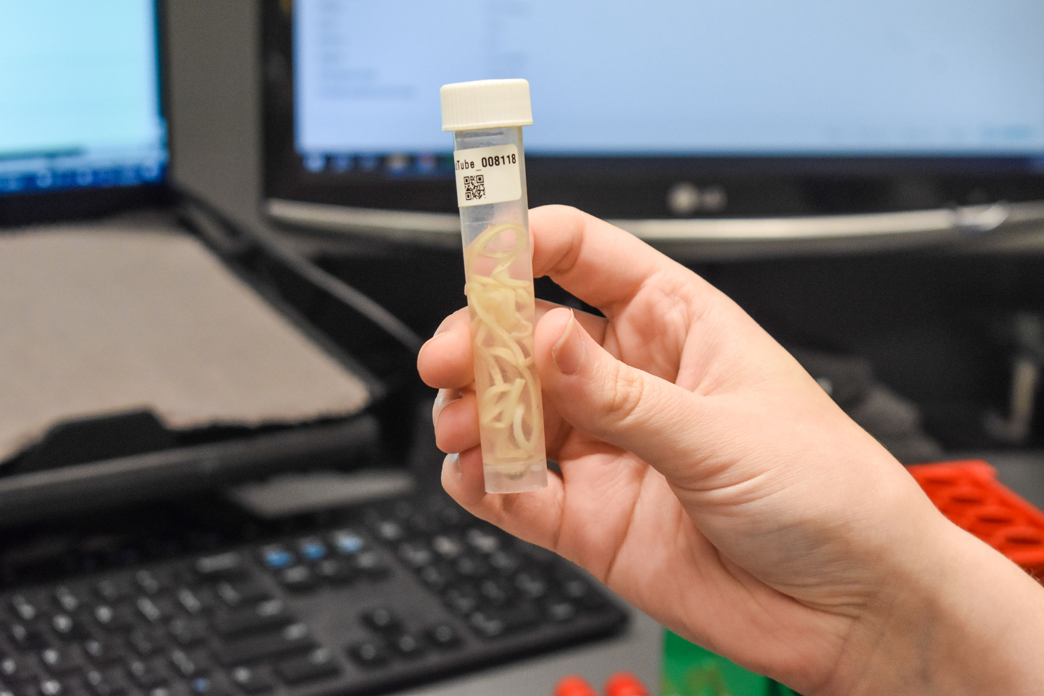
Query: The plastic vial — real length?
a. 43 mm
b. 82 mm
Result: b
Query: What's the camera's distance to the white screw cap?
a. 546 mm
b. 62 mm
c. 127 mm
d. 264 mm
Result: d
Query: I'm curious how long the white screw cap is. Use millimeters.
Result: 16 mm
